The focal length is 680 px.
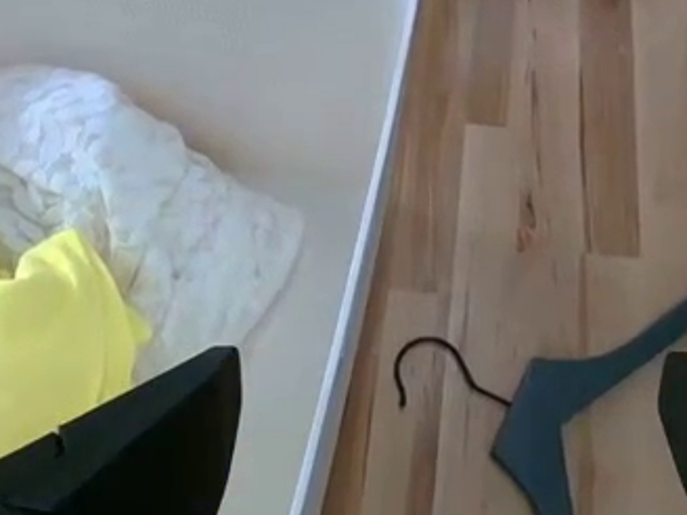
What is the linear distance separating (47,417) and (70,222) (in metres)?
0.100

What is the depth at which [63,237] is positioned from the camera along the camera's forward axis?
1.115 ft

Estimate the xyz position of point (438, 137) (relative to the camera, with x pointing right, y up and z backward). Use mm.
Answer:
(74, 93, -522)

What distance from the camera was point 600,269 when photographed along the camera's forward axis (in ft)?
1.532

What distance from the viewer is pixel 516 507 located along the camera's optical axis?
406mm

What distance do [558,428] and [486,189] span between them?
0.592 feet

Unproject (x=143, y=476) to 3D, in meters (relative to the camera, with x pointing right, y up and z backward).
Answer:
(-0.022, -0.024, -0.074)

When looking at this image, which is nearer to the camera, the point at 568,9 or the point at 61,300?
the point at 61,300

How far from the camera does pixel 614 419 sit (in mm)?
422

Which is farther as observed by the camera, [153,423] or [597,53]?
[597,53]

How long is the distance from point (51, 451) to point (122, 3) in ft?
1.158

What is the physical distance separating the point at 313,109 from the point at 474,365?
19.4cm

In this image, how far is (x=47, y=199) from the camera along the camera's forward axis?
36.7 cm

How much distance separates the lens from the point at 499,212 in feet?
1.610

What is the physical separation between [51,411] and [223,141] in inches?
7.86

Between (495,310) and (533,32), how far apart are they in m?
0.251

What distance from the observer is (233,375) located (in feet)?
0.344

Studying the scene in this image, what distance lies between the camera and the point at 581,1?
1.869 feet

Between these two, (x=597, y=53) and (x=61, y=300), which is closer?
(x=61, y=300)

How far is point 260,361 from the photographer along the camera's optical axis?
0.442m

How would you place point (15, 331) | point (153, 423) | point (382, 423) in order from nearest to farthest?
point (153, 423)
point (15, 331)
point (382, 423)

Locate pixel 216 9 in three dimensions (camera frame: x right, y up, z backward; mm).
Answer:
(-67, 132, -369)

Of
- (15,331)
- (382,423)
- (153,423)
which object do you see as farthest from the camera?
(382,423)
